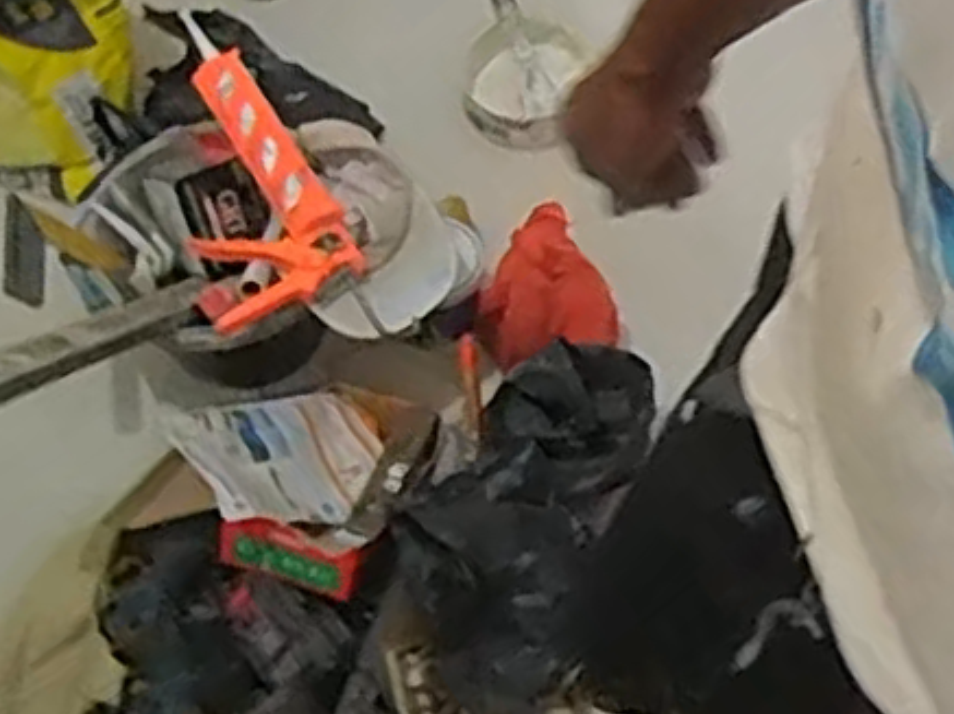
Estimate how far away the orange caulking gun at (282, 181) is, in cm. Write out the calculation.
Edges: (180, 12), (297, 304)
Real span ≈ 33.5 cm
Span in pixels = √((297 − 180)² + (304 − 12)²) = 315 px
Focal length ≈ 1240 px
Distance = focal length × real span ÷ span in pixels = 1240 × 33.5 ÷ 315 = 131.9 cm
